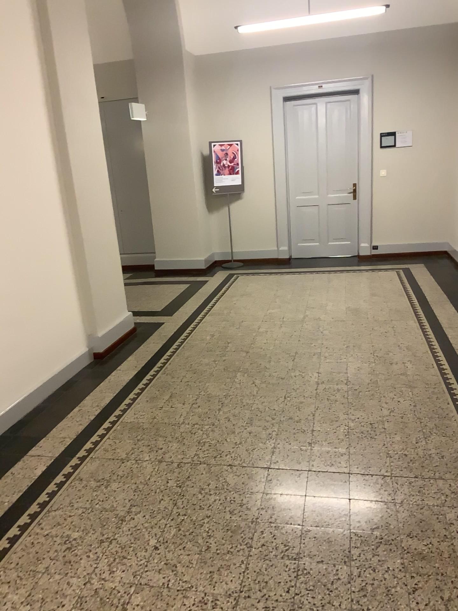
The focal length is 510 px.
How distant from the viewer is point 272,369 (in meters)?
3.79

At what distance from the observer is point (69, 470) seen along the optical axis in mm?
2705

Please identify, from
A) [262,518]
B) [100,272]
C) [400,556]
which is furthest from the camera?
[100,272]

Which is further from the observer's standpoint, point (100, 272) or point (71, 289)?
point (100, 272)

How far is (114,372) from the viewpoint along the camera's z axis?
3.97 m

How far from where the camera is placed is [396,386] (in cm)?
337

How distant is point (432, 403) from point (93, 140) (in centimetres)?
330

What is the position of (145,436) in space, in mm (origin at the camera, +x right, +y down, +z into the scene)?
(-487, 814, 2994)

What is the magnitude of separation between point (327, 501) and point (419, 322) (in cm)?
264

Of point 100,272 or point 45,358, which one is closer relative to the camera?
point 45,358

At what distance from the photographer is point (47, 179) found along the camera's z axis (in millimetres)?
3742

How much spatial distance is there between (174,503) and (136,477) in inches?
12.4

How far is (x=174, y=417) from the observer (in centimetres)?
320

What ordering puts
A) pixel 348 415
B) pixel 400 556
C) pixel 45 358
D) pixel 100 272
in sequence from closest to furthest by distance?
pixel 400 556 → pixel 348 415 → pixel 45 358 → pixel 100 272

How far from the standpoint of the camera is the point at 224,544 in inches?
83.3

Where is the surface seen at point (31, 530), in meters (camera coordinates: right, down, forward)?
(-0.88, 1.04, 2.28)

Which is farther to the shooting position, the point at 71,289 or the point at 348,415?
the point at 71,289

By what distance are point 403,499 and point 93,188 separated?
3300mm

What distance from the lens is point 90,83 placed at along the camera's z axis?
4207mm

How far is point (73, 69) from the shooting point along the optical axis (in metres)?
4.02

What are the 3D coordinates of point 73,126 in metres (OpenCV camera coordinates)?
(-1.23, -1.37, 4.05)

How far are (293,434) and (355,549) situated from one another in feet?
2.97

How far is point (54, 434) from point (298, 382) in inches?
64.5
